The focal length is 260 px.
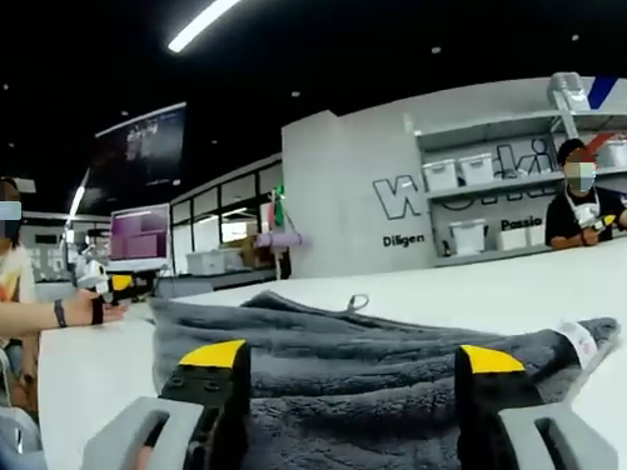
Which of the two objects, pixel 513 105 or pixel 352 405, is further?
pixel 513 105

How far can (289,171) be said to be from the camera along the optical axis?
3.293m

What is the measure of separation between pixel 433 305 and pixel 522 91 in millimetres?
3149

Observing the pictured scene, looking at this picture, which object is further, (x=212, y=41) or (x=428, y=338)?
(x=212, y=41)

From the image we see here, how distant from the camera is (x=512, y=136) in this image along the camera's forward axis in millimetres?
2058

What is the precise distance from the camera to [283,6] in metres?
1.523

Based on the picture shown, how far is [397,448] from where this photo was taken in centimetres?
10.5

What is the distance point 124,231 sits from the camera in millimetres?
969

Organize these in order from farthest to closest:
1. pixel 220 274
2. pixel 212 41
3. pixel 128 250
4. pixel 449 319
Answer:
pixel 220 274 → pixel 212 41 → pixel 128 250 → pixel 449 319

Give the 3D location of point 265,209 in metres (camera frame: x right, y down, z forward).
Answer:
(-0.793, -0.420, 4.347)

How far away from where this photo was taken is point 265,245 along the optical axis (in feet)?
8.670

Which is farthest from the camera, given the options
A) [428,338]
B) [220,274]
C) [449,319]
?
[220,274]

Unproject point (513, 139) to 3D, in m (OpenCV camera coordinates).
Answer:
(2.093, -1.028, 2.086)

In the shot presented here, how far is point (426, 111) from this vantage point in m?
2.622

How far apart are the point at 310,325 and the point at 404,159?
2779 millimetres

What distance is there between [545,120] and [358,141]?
214.0 centimetres

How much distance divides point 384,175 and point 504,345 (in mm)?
2897

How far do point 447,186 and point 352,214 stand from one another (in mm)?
1268

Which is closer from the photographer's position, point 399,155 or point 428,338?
point 428,338

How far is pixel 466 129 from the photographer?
192.9 centimetres

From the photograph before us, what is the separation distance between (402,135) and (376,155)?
0.393 meters

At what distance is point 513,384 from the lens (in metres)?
0.064

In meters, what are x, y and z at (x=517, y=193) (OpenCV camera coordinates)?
(2.062, -0.427, 2.096)
